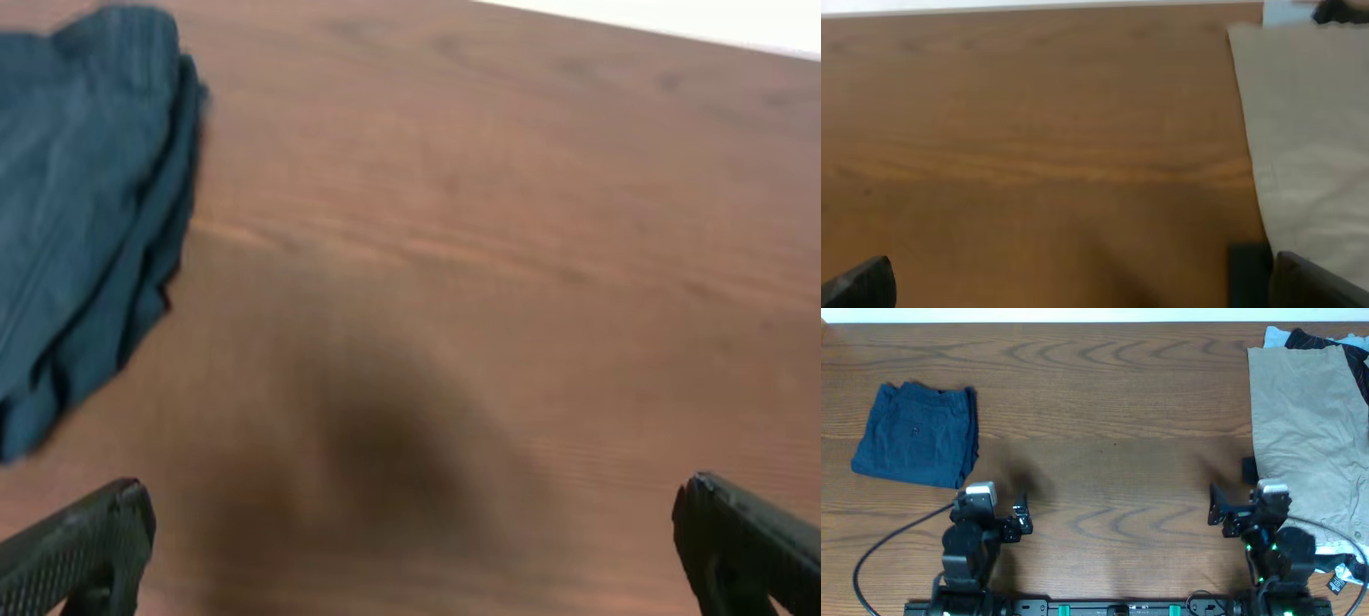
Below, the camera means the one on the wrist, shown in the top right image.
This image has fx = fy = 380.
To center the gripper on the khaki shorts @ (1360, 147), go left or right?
Right
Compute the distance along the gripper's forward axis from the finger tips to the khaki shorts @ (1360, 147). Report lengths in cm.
Roughly 22.1 centimetres
